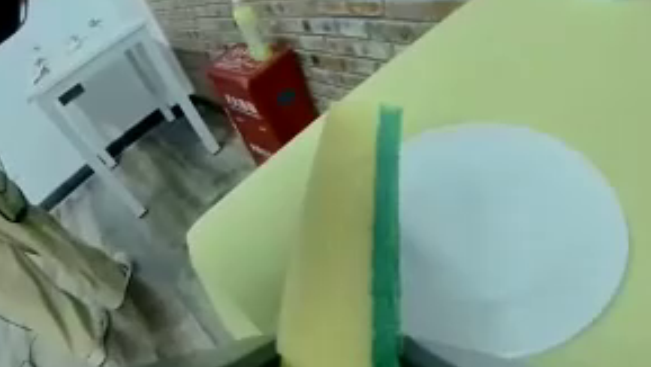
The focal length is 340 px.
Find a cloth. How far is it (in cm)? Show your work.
Position in the image: (330, 273)
Edges: (280, 315), (399, 315)
Size in pixels = 399 - 280 = 119 px
Real size ≈ 3.5 cm
Distance from the camera = focal length · real size / size in pixels = 340 · 3.5 / 119 = 10.0 cm
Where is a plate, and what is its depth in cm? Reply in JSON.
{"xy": [512, 230], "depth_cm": 17.1}
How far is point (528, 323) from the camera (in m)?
0.13
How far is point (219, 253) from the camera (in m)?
0.21
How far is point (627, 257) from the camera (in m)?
0.14
